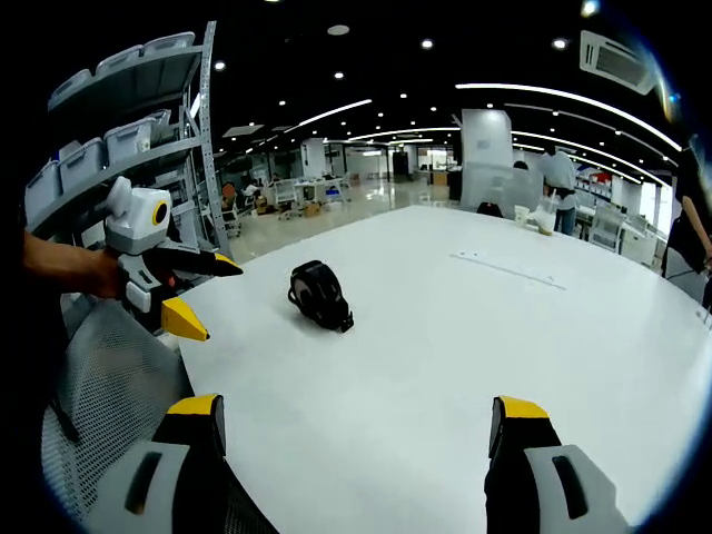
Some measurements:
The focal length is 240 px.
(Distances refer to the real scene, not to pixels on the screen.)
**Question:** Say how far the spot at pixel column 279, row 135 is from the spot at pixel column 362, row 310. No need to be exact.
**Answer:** I'd say 5.98 m.

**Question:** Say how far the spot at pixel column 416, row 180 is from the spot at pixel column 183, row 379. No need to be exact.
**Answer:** I'd say 5.92 m.

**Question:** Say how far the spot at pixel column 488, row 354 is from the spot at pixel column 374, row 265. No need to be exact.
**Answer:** I'd say 0.32 m.

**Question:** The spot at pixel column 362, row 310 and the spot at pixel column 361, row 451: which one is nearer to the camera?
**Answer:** Should be the spot at pixel column 361, row 451.

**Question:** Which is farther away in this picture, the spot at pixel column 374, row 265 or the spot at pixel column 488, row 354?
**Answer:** The spot at pixel column 374, row 265 is further away.

